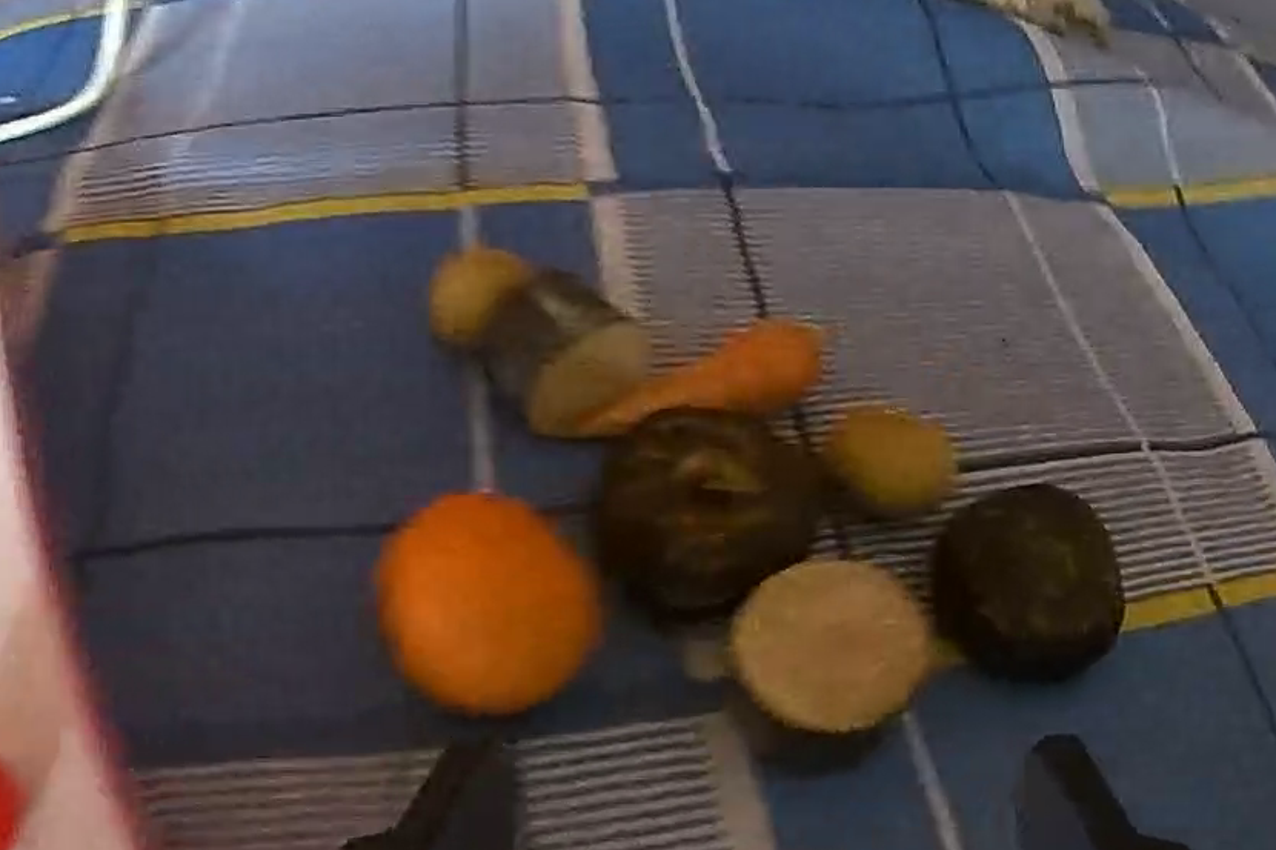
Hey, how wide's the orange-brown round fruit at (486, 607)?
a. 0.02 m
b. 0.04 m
b.
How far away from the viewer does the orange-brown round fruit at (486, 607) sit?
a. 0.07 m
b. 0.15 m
b.
